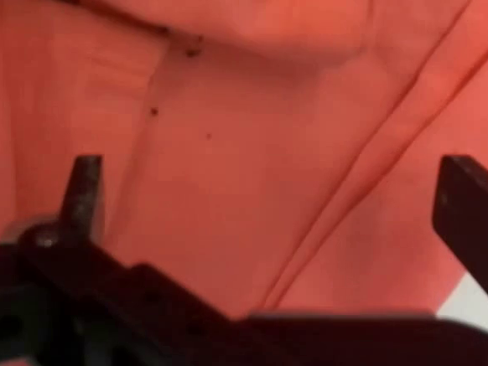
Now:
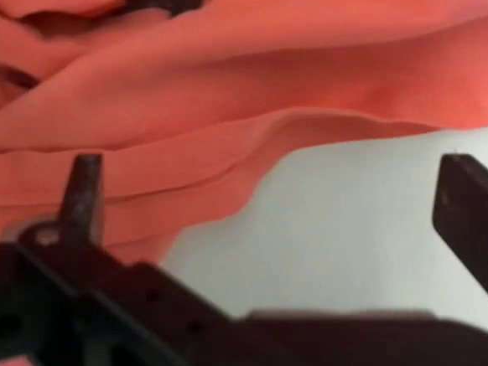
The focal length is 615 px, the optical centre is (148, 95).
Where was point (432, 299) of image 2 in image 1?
hidden
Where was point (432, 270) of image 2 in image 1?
hidden
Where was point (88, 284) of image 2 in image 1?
on the gripper
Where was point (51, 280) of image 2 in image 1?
on the gripper
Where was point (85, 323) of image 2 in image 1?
on the gripper
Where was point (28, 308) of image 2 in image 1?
on the gripper
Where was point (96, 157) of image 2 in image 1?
on the gripper
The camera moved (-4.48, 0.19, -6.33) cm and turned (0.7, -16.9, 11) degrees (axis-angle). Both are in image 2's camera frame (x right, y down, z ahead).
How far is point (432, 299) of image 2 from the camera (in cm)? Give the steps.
Match in image 1: hidden, so can't triangulate
Depth by eye ≈ 28.2 cm
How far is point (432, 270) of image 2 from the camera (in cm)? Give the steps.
Match in image 1: hidden, so can't triangulate
Depth by eye ≈ 27.6 cm
